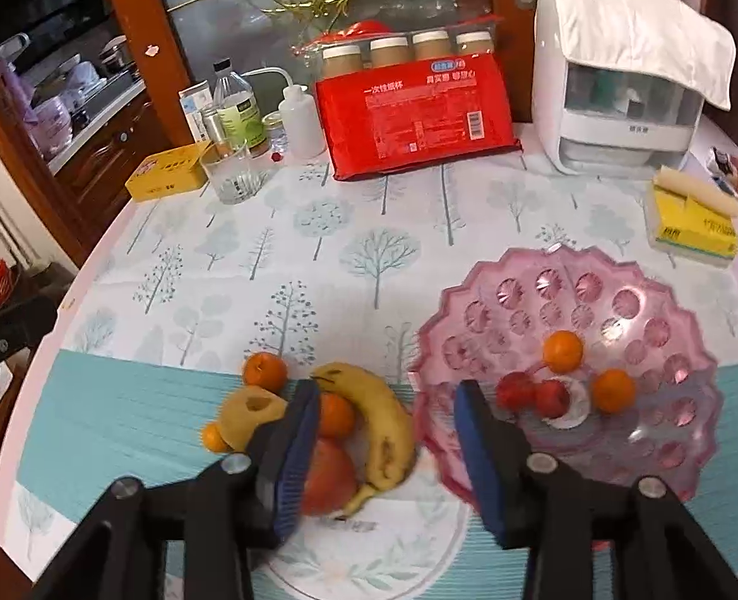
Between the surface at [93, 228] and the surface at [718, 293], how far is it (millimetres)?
1810

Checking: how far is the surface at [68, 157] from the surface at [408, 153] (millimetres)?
1372

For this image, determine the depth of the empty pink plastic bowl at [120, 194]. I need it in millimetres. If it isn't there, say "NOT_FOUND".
NOT_FOUND

